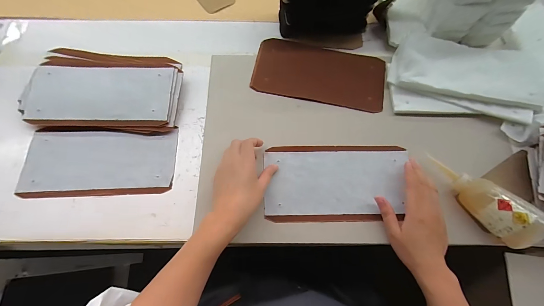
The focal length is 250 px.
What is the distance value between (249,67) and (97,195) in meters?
0.353

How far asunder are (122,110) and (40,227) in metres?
0.223

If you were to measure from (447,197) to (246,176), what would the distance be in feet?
1.065

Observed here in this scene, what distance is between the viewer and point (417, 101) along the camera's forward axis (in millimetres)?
466

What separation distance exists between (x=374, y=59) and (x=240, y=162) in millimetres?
351

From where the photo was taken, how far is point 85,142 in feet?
1.427

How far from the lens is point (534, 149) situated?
41.4 cm

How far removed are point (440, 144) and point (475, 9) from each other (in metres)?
0.249

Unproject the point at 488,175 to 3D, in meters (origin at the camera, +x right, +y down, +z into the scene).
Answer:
(0.398, 0.041, 0.466)

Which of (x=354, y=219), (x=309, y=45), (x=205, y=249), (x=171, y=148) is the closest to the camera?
(x=205, y=249)

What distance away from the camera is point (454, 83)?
47.1 cm

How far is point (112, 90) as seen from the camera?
46.4 centimetres

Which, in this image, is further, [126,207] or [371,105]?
[371,105]

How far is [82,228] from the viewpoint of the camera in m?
0.402

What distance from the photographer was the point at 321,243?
38.2 cm

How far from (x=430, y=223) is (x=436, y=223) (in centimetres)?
1.5

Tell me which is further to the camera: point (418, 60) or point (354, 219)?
point (418, 60)

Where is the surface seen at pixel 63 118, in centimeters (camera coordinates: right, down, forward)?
(-37.0, -6.1, 44.9)

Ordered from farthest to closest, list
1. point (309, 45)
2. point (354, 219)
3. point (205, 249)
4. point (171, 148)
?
point (309, 45) > point (171, 148) > point (354, 219) > point (205, 249)

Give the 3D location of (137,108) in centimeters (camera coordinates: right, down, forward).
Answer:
(-24.1, -8.0, 45.3)

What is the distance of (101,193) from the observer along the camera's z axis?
41.3cm

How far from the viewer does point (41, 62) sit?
0.481 m

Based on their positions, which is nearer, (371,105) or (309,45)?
(371,105)
